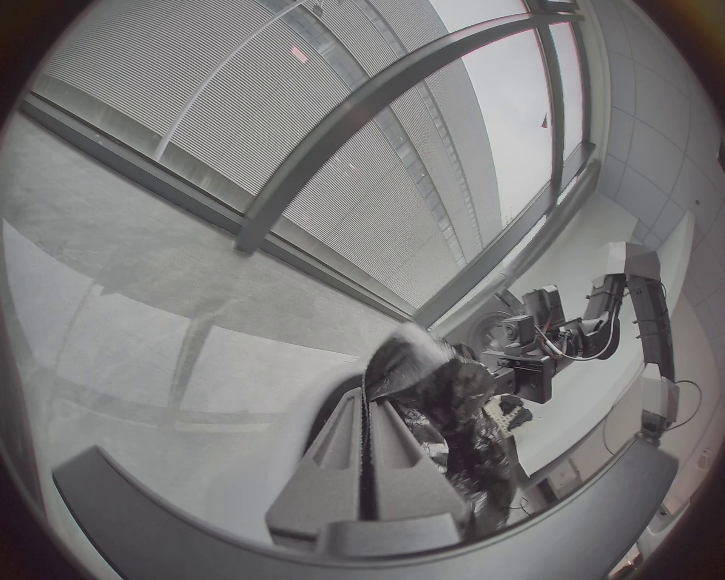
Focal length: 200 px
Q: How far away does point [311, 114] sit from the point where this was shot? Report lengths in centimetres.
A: 47.0
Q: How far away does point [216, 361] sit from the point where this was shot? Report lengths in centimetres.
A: 27.5
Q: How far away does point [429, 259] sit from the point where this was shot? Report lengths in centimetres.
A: 120.8
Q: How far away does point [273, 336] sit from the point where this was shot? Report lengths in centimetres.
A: 42.7
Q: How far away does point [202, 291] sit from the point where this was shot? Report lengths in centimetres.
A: 34.5
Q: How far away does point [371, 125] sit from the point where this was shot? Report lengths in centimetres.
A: 55.0
